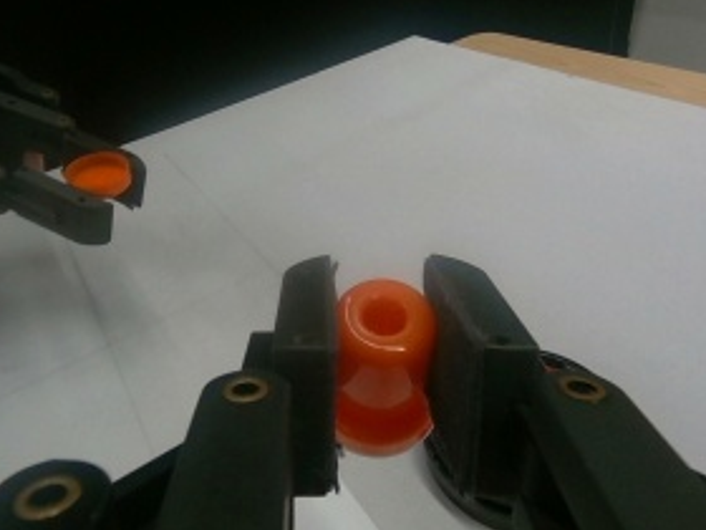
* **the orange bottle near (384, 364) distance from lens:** 9 cm
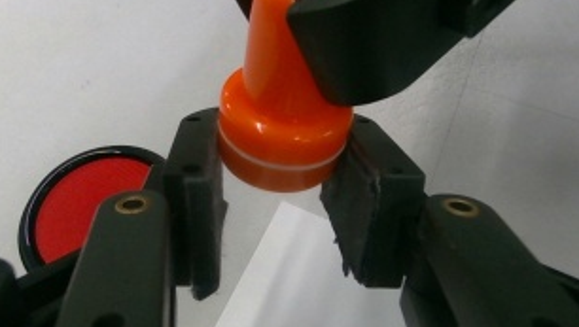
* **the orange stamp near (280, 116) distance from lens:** 9 cm
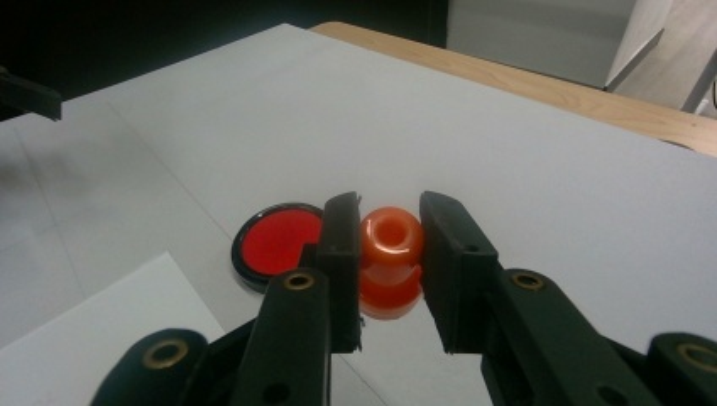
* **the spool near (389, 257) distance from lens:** 9 cm
